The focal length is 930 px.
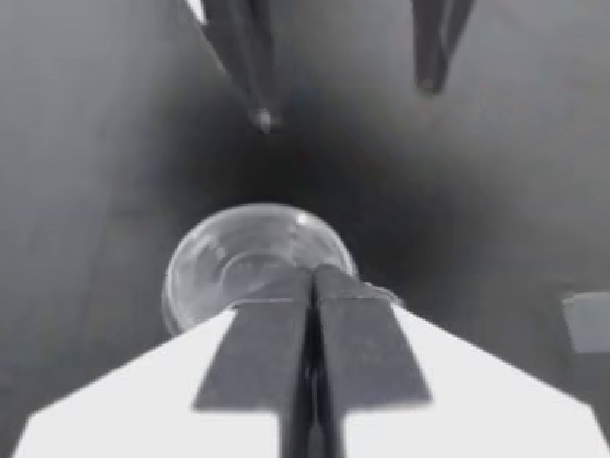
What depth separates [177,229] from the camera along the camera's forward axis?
262 millimetres

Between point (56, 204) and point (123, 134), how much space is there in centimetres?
3.1

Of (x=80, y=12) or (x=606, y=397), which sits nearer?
(x=606, y=397)

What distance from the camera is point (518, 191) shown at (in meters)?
0.268

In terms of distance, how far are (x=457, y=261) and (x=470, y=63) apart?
0.078m

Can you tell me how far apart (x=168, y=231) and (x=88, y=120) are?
0.051 meters

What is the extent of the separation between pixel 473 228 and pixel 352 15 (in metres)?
0.095

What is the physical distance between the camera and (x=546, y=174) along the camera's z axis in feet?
0.890

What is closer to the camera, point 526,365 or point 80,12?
point 526,365

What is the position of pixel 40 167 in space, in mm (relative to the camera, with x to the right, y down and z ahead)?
(-78, -18, 277)

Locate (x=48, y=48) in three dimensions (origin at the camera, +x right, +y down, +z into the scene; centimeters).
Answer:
(-8.4, -5.9, 30.7)

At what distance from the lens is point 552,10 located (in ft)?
1.029

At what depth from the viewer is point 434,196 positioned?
267 millimetres

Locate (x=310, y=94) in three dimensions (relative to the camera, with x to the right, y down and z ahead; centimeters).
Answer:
(0.2, -4.2, 29.1)

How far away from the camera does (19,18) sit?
316 mm

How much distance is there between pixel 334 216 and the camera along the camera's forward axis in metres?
0.263

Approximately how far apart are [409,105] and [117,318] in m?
0.111

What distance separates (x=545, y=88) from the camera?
0.960 ft

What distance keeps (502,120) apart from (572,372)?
8.7 centimetres

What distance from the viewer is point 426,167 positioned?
273mm
